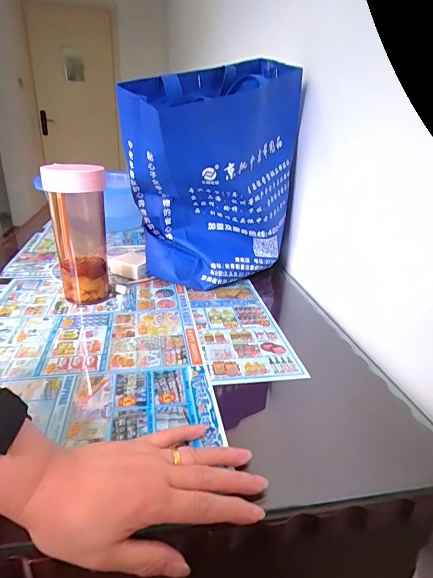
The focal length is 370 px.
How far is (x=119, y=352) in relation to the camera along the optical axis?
1.462 feet

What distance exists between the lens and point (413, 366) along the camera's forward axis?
2.601ft

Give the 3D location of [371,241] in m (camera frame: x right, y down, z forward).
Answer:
(0.326, -0.100, 0.776)

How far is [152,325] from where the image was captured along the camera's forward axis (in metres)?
0.510

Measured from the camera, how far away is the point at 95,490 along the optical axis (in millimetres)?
236

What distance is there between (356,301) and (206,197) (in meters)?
0.424

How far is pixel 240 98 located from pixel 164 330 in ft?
1.129

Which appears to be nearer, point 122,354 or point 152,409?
point 152,409

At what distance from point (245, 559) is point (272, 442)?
0.491m

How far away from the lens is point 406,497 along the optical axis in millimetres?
288

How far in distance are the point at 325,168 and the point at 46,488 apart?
0.664 meters

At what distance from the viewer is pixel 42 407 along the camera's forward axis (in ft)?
1.168

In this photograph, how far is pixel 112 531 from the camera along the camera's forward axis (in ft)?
0.738

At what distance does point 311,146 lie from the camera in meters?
0.669

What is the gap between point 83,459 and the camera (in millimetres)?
256

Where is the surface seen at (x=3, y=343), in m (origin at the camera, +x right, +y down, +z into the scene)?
(-0.262, 0.067, 0.453)

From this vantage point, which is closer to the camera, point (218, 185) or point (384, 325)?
point (218, 185)

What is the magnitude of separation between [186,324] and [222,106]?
308 millimetres

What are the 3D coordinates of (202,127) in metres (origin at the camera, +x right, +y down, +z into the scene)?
(-0.020, -0.228, 0.524)

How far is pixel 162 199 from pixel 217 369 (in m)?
0.314

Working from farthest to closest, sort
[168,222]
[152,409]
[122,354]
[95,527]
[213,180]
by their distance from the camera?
[168,222] → [213,180] → [122,354] → [152,409] → [95,527]

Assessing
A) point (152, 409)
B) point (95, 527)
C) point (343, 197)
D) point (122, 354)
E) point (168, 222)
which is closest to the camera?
point (95, 527)

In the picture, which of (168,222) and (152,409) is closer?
(152,409)
